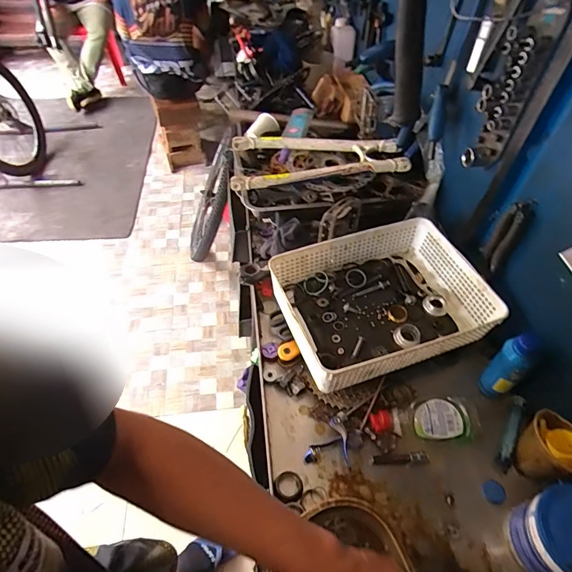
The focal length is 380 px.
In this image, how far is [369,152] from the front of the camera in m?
0.85

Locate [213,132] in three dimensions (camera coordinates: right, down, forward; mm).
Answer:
(-492, -1037, 2591)

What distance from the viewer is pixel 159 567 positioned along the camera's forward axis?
506mm

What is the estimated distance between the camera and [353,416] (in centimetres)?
61.5

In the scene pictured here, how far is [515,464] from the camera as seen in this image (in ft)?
1.89

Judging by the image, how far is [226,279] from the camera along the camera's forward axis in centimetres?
192.3

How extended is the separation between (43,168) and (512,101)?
2.62 m

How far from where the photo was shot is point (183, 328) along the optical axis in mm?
1721

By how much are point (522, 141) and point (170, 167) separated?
88.35 inches

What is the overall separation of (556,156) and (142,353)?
155.6cm

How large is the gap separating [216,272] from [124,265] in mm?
460

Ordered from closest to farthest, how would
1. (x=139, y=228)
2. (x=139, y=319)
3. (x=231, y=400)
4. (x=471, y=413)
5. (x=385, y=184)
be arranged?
(x=471, y=413), (x=385, y=184), (x=231, y=400), (x=139, y=319), (x=139, y=228)

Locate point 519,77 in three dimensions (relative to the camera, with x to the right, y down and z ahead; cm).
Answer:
(33.5, -29.8, 54.8)

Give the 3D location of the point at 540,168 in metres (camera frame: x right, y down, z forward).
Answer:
(0.373, -0.172, 0.560)

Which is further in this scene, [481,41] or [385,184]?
[385,184]

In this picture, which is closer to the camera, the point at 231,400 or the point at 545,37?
the point at 545,37

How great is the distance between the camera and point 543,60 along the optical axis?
0.53m

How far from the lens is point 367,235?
0.72 meters

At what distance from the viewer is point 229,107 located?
1140mm

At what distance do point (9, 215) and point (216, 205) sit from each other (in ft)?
4.18

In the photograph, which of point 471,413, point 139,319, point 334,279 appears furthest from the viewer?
point 139,319

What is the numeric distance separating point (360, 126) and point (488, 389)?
0.66m

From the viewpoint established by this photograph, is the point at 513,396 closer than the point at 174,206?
Yes
